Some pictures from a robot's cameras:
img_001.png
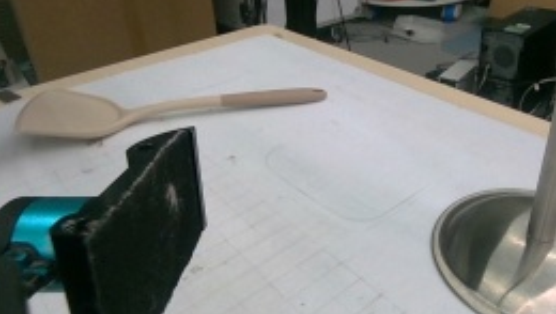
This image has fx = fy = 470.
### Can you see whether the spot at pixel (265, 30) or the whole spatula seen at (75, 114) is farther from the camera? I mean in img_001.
the spot at pixel (265, 30)

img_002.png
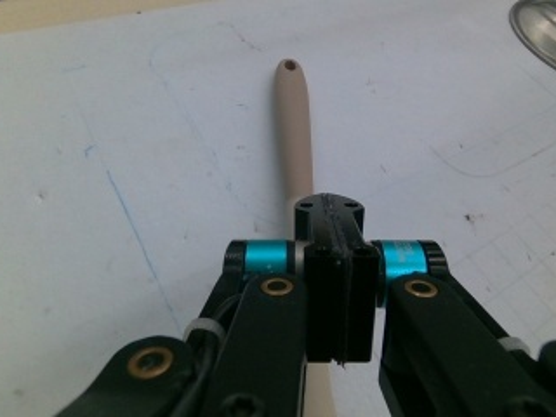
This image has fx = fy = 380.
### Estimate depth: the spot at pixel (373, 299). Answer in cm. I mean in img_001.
29.8 centimeters

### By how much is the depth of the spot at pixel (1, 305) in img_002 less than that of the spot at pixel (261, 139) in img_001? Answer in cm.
33.5 centimeters

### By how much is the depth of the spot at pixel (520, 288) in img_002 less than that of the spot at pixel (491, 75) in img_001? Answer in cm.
144.5 centimeters

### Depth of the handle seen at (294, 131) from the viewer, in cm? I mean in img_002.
21.9 centimeters

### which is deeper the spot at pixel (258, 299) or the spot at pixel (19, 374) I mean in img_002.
the spot at pixel (19, 374)

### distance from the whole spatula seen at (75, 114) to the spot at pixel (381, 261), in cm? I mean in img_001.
37.8 centimeters

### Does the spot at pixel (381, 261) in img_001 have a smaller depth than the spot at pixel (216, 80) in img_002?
no

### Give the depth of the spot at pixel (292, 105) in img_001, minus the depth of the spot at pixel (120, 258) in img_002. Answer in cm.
37.9 centimeters

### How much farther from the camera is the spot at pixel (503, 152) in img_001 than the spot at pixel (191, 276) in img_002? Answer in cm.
24.9 centimeters

